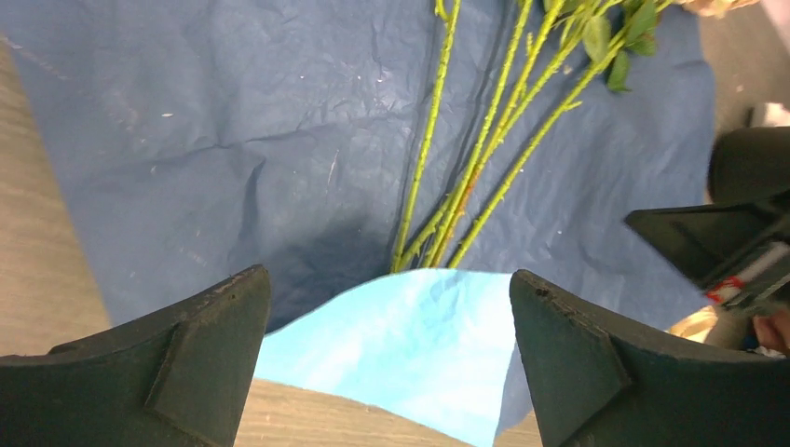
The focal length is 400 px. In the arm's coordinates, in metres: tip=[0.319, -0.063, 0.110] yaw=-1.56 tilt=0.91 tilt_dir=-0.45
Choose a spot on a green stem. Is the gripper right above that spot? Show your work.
Green stem: at (404, 228)
Where the gripper would land: (305, 243)
Gap right in the picture ≈ 0.062 m
Gap up in the picture ≈ 0.007 m
Picture right, in the arm's axes = (cos(yaw), sin(yaw)) = (cos(-1.56), sin(-1.56)) = (0.011, -1.000)
Picture up, in the arm's axes = (-sin(yaw), cos(yaw)) = (1.000, 0.011)
Move = gap right × picture right + gap up × picture up = 0.062 × (0.011, -1.000) + 0.007 × (1.000, 0.011) = (0.008, -0.062) m
Goal = tip + move = (0.319, -0.063) + (0.008, -0.062) = (0.327, -0.125) m
Distance to move = √(0.008² + (-0.062)²) = 0.063 m
Lined up (within 0.02 m)? 0.063 ≥ 0.02, so no
